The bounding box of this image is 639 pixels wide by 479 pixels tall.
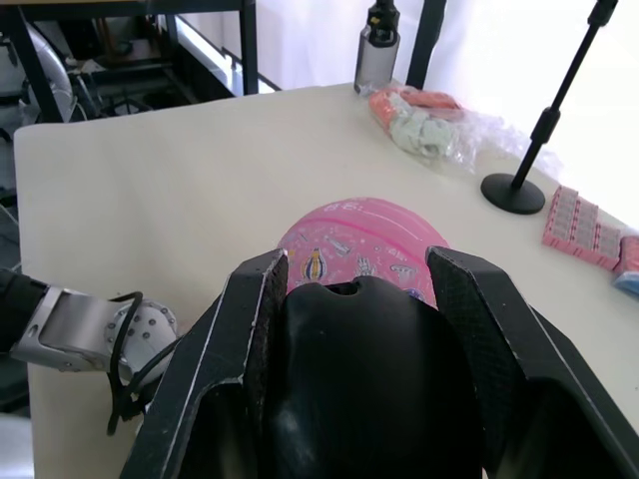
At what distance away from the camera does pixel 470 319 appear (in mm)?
71

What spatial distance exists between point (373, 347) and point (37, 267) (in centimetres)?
51.4

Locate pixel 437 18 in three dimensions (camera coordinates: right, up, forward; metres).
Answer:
(0.279, 0.523, 0.925)

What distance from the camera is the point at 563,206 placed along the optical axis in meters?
0.601

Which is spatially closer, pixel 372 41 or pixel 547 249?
pixel 547 249

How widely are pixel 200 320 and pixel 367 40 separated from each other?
0.849 meters

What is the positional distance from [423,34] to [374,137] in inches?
16.31

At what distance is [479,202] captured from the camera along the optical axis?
61.7 centimetres

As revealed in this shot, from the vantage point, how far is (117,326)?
30.7 cm

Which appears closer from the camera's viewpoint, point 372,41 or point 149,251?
point 149,251

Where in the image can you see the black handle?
(359, 379)

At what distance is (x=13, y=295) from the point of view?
0.283 meters

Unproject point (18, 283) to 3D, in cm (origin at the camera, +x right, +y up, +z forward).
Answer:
(-22.8, -3.6, 28.8)

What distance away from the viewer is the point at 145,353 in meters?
0.302

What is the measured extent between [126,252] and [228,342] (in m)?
0.477

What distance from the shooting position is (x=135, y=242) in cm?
49.3

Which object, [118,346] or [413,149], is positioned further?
[413,149]

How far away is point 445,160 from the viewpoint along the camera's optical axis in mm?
677
